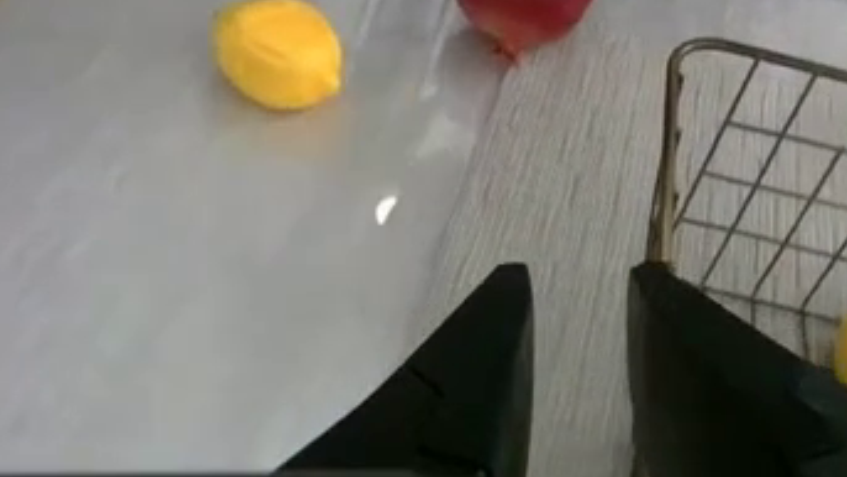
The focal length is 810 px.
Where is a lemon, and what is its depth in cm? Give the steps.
Position in the image: (280, 50)
Edges: (216, 53), (342, 53)
Apparent span = 342 − 216 = 126 px
Actual span ≈ 6.0 cm
Depth = focal length × actual span ÷ apparent span = 810 × 6.0 ÷ 126 = 38.6 cm
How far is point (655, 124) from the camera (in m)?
0.449
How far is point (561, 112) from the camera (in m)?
0.441
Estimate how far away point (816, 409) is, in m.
0.066
